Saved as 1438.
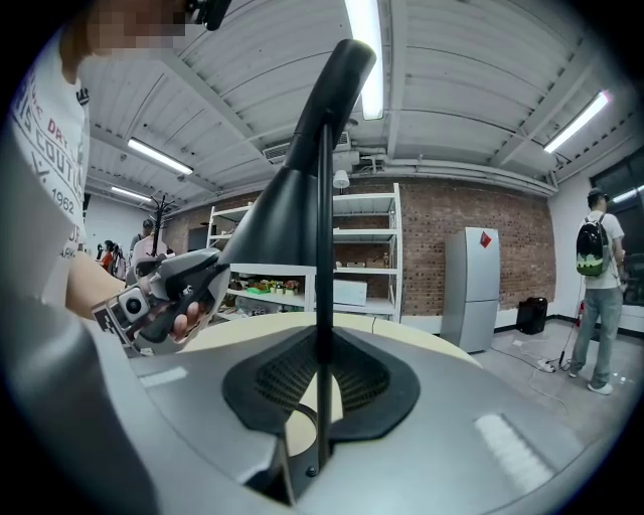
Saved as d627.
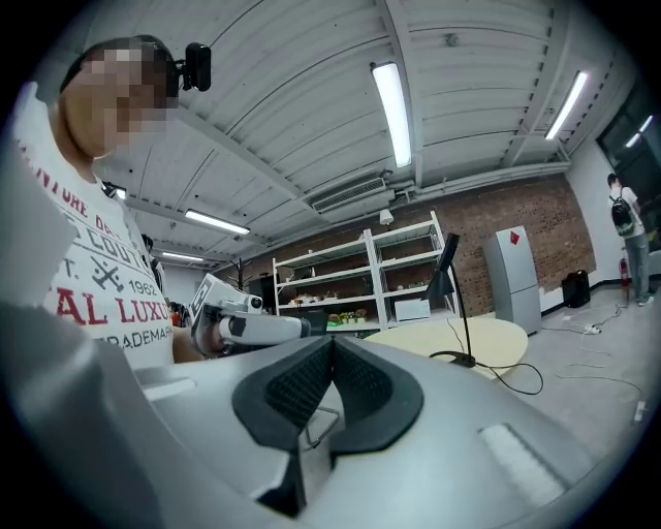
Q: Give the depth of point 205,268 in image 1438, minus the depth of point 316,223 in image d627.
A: -11.2 ft.
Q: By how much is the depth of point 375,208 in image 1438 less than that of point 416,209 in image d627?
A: 2.0 ft.
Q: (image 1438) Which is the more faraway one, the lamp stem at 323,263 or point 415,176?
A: Point 415,176.
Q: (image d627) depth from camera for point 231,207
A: Around 8.3 ft.
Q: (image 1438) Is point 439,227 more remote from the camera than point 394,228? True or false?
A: True.
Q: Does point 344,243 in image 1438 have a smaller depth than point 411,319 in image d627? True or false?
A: False.
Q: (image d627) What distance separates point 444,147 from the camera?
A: Around 5.5 ft.
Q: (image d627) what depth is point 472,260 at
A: Around 6.7 ft.
